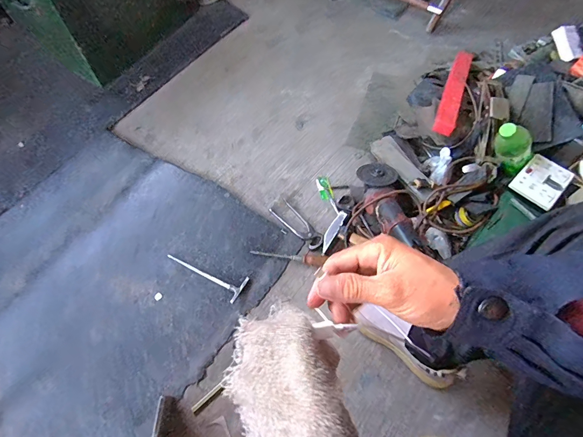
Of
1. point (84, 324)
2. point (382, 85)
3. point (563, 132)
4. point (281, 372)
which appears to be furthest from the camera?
point (382, 85)

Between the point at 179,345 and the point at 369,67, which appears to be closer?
the point at 179,345

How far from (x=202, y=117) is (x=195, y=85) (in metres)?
0.105

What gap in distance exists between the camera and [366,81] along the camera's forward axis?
3.590ft

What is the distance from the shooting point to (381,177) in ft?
2.641

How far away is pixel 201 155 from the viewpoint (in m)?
0.897

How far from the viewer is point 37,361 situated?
65.7cm

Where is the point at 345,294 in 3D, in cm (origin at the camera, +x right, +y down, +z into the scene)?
(4.5, 6.3, 28.3)

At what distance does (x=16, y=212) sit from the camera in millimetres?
794

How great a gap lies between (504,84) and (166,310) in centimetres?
96.7

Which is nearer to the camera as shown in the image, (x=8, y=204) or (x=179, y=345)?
(x=179, y=345)

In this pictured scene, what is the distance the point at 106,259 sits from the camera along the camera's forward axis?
748 mm

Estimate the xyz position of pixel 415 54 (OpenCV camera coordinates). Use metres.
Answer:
(0.414, -0.548, 1.137)

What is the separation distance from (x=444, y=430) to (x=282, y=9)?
1.266 m

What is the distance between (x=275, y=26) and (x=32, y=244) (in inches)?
37.54

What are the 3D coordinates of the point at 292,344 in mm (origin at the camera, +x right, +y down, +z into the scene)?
(0, 98, 265)

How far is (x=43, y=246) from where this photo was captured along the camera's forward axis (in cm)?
77.2

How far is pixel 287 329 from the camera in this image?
270 mm

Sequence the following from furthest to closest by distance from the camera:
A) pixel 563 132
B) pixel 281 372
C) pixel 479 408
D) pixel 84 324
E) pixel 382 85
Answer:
pixel 382 85, pixel 563 132, pixel 84 324, pixel 479 408, pixel 281 372

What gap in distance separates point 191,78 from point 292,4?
0.489 metres

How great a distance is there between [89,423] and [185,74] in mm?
869

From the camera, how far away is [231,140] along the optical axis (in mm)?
932

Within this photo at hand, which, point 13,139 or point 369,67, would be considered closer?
point 13,139
